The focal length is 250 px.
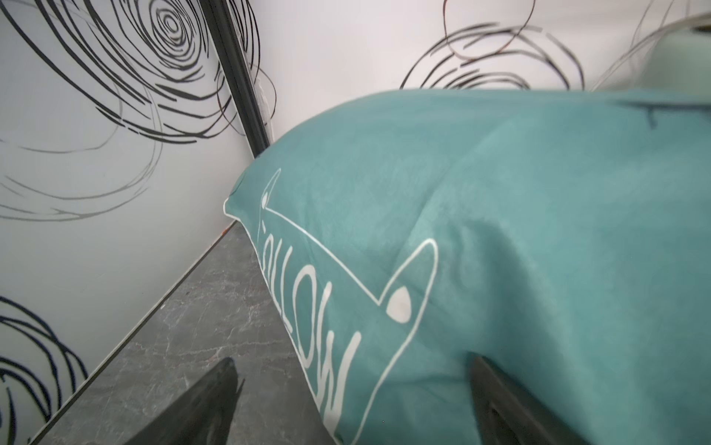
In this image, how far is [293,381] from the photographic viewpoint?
0.650ft

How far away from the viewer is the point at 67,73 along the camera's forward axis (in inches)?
9.55

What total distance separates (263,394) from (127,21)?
0.41m

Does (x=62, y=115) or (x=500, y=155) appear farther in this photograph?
(x=62, y=115)

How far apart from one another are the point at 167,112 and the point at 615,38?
0.60 m

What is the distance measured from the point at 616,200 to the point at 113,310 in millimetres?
424

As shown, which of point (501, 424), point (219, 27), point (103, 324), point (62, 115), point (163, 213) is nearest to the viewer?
point (501, 424)

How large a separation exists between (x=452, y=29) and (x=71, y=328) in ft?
1.87

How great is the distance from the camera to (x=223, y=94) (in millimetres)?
428

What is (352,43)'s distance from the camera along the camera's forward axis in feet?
1.31

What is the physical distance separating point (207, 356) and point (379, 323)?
200 millimetres

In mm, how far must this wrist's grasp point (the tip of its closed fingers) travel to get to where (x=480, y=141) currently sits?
97

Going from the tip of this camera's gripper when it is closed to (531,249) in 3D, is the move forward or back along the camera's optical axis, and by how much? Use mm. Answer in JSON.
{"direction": "back", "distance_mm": 19}

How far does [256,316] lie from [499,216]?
237 millimetres

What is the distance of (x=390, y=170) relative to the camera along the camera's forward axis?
12.1cm

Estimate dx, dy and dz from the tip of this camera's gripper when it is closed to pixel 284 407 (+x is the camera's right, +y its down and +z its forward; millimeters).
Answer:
(-51, 77, 88)

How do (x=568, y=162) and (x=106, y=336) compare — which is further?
(x=106, y=336)

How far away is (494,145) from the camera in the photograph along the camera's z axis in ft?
0.32

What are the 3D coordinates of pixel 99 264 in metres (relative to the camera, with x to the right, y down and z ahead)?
(-0.277, 0.042, 0.271)

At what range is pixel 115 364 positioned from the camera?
234mm

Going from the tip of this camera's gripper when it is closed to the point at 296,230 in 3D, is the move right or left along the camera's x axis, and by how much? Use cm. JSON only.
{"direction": "left", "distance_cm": 3.5}

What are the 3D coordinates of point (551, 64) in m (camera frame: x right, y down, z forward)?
(0.281, -0.209, 0.351)

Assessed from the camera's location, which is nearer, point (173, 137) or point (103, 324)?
point (103, 324)

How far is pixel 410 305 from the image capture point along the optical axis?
97mm

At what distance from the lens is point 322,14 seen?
0.39m

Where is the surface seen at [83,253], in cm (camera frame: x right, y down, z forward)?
(-28.1, 3.0, 25.8)

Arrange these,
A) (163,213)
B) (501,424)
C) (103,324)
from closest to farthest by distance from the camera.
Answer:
1. (501,424)
2. (103,324)
3. (163,213)
